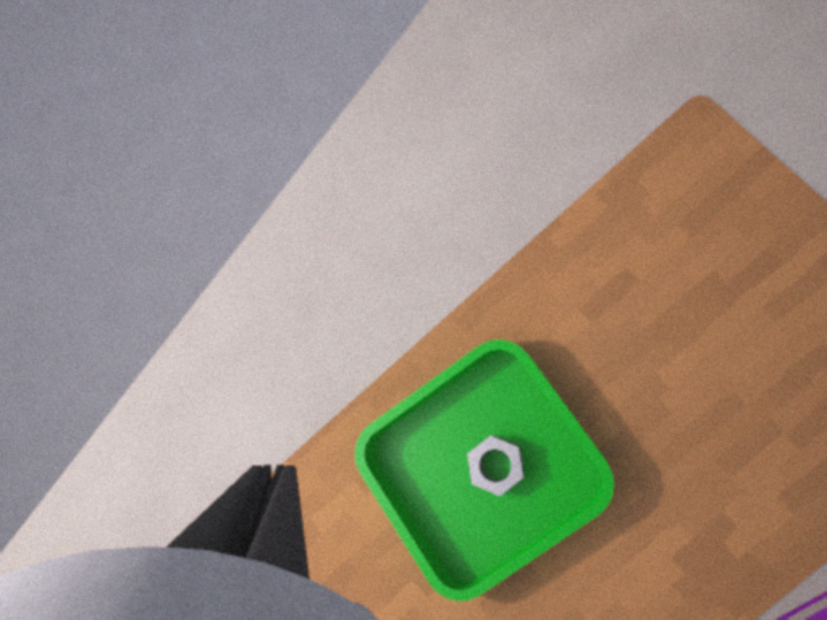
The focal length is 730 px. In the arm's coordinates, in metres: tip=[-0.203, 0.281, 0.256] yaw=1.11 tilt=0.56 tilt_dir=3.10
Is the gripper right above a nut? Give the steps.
Nut: pixel (480, 473)
Spot straight below the gripper: (486, 436)
Error right in the picture ≈ -0.001 m
Error up in the picture ≈ -0.017 m
Picture right, in the arm's axes = (cos(yaw), sin(yaw)) = (cos(1.11), sin(1.11)) = (0.445, 0.896)
Picture up, in the arm's axes = (-sin(yaw), cos(yaw)) = (-0.896, 0.445)
Move = error right × picture right + error up × picture up = -0.001 × (0.445, 0.896) + (-0.017) × (-0.896, 0.445) = (0.015, -0.008) m
Goal = tip + move = (-0.203, 0.281) + (0.015, -0.008) = (-0.188, 0.273) m
Distance to move = √(0.015² + (-0.008)²) = 0.017 m
Lined up (within 0.02 m)? 0.017 < 0.02, so yes
